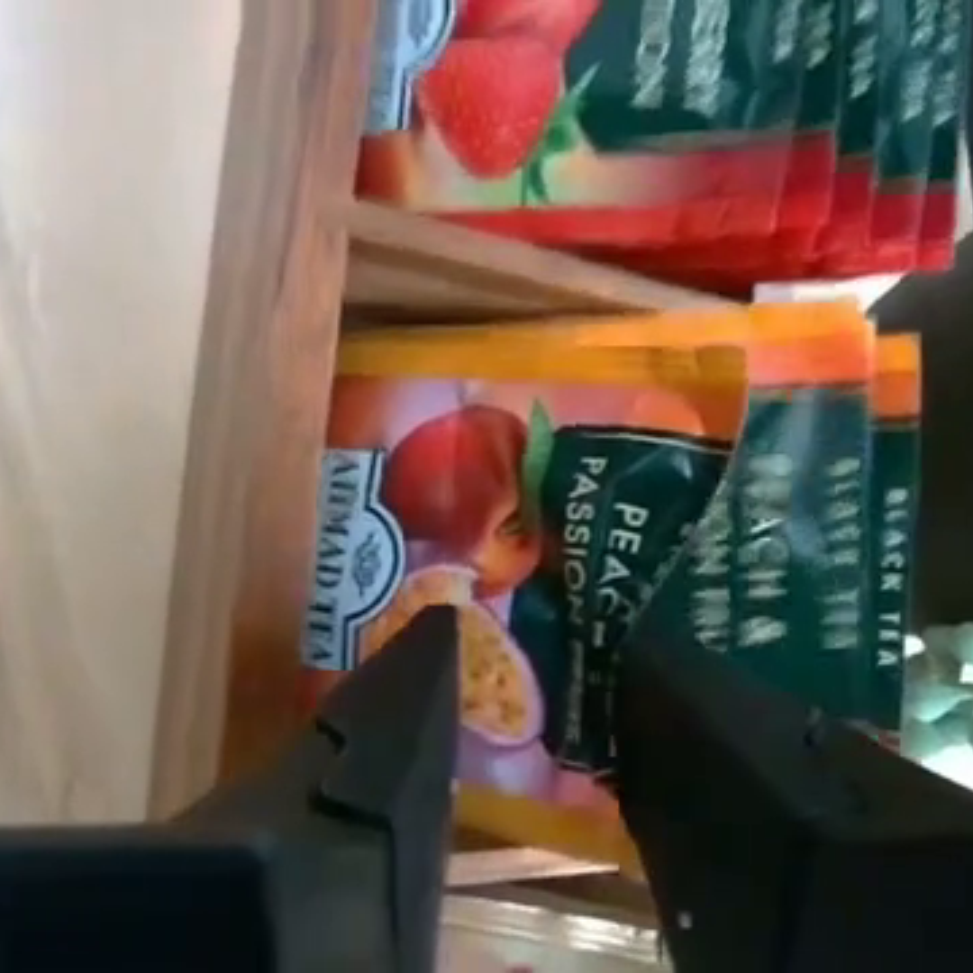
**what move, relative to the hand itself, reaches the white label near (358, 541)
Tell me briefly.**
It needs 1.0 in to the left, 0.3 in up and 0.4 in forward.

